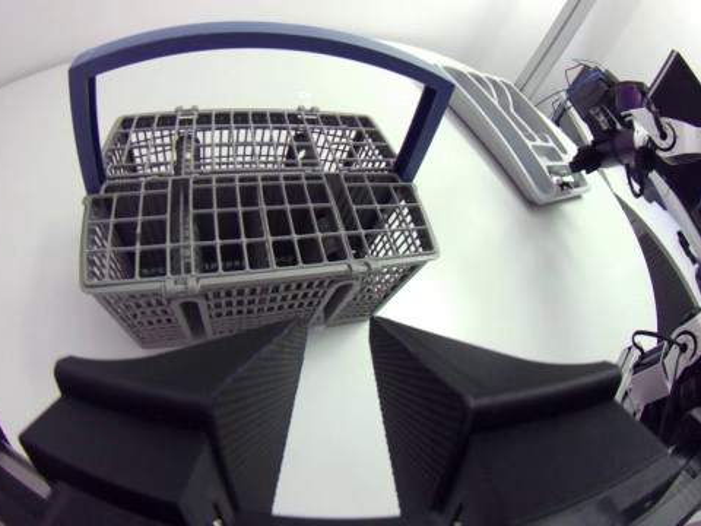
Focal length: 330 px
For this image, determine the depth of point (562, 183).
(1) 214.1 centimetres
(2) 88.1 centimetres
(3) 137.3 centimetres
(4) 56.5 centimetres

4

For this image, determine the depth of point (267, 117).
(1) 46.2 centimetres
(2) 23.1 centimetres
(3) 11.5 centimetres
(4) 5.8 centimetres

2

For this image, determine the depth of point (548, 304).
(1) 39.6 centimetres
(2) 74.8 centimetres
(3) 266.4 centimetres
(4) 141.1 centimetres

1

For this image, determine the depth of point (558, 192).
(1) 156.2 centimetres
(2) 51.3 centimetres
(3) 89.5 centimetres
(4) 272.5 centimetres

2

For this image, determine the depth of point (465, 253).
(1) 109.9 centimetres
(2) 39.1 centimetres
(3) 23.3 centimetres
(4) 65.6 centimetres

2

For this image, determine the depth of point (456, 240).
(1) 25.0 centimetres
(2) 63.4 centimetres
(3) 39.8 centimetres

3

